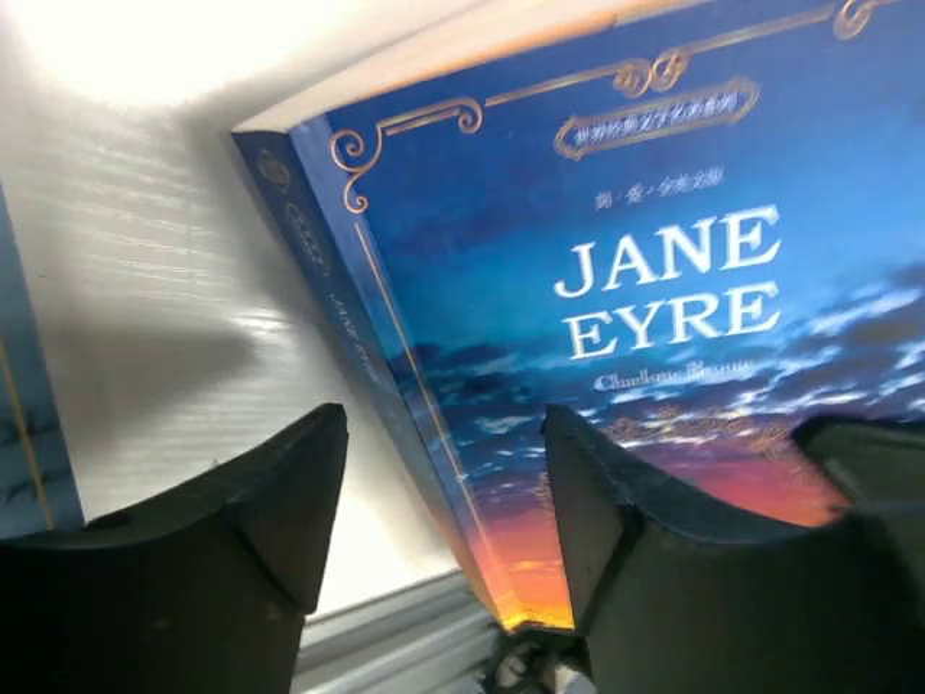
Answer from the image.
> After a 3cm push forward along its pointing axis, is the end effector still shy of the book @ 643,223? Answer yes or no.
no
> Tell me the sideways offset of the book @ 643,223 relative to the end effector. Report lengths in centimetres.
4.3cm right
